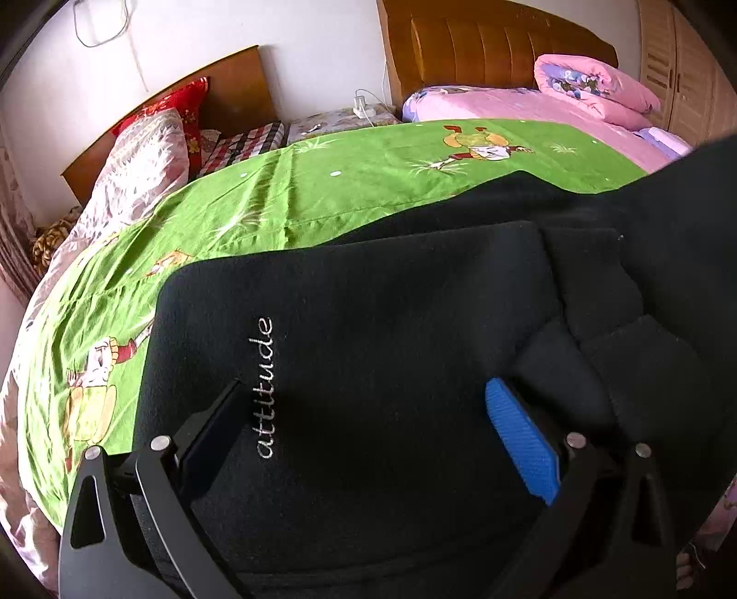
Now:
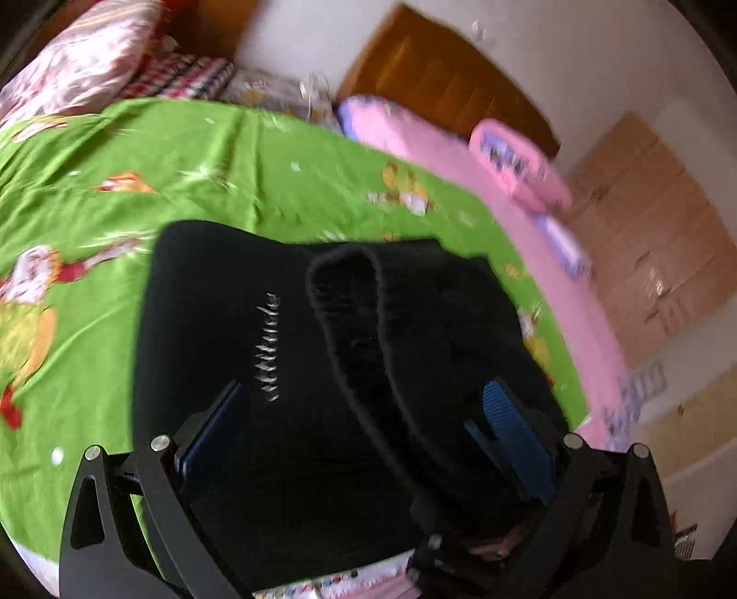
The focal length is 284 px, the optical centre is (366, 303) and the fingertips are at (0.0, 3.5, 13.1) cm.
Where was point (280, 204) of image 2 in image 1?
[317, 215]
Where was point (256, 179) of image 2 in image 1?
[289, 202]
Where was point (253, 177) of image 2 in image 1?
[285, 203]
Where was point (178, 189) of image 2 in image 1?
[211, 246]
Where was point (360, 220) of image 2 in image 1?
[422, 191]
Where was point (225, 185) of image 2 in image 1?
[257, 222]
